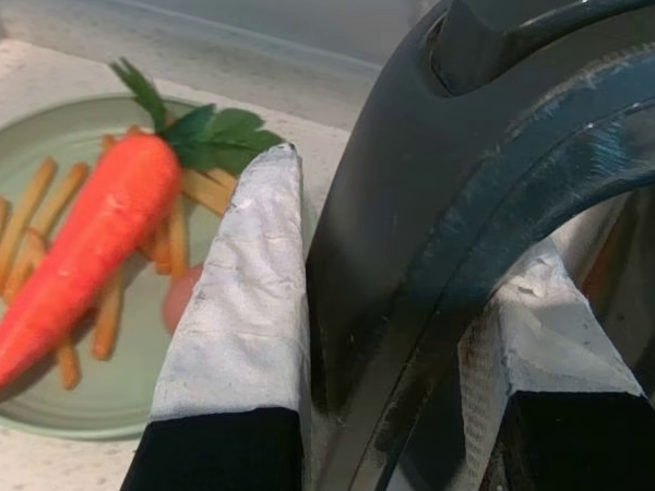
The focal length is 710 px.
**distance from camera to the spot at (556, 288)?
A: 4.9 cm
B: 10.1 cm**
B: 10.1 cm

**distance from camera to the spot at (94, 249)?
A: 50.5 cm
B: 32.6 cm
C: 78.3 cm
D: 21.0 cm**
B: 32.6 cm

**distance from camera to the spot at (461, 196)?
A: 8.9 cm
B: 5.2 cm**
A: 8.9 cm

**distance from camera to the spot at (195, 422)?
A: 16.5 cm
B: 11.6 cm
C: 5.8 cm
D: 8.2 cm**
D: 8.2 cm

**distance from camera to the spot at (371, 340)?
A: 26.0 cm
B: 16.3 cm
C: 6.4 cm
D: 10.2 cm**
D: 10.2 cm

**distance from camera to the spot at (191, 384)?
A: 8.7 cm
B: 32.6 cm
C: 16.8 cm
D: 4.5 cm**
A: 8.7 cm

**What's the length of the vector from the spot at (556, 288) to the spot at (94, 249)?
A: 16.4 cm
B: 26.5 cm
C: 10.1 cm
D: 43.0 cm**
B: 26.5 cm

